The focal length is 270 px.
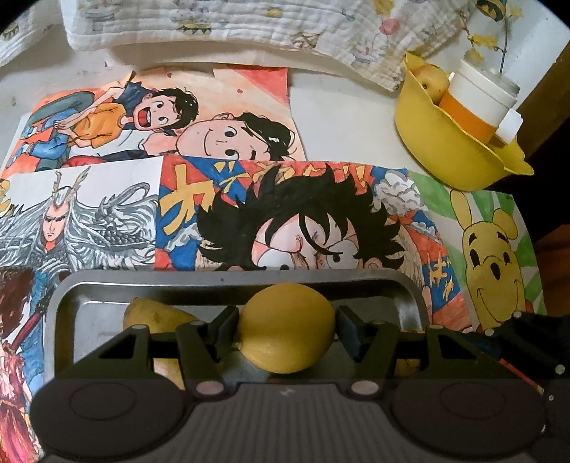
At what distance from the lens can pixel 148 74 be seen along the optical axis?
249 millimetres

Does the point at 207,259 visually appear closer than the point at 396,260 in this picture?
Yes

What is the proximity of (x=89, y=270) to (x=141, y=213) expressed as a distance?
2.53 inches

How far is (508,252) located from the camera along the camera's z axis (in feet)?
0.92

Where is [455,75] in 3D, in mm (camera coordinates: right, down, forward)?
(197, -201, 214)

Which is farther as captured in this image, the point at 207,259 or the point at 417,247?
the point at 417,247

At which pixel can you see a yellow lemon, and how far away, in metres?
(286,327), 0.125 metres

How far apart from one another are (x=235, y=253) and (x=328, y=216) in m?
0.09

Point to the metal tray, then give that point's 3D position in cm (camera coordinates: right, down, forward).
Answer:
[231,281], at (-3.9, 2.4, 17.8)

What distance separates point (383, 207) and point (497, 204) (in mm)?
242

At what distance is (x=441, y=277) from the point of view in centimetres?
21.9

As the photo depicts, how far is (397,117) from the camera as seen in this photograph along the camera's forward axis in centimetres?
29.4

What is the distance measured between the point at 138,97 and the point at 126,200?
0.522ft

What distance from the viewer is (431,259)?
22.9cm

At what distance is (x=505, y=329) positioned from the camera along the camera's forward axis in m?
0.12

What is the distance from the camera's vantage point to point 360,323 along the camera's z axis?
4.31 inches

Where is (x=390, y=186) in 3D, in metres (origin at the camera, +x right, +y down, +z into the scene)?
(0.113, -0.066, 0.270)

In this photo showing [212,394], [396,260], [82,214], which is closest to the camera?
[212,394]

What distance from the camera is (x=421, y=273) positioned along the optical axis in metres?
0.22
